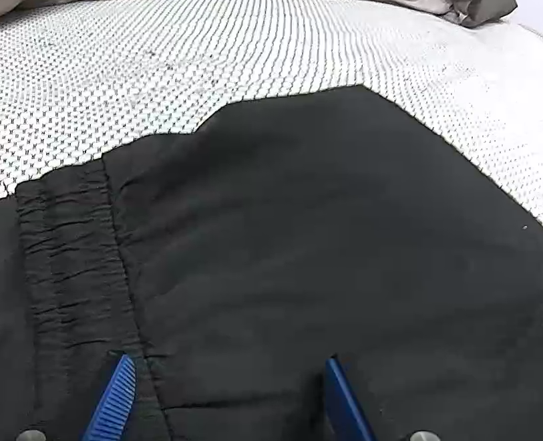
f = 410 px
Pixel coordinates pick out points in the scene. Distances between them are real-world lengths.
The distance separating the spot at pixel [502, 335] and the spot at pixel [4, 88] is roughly 39cm.
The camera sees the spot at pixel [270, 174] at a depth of 19cm.
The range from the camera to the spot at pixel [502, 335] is 15cm.
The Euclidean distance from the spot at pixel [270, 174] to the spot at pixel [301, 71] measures 21cm.
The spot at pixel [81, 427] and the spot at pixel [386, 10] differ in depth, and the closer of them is the spot at pixel [81, 427].
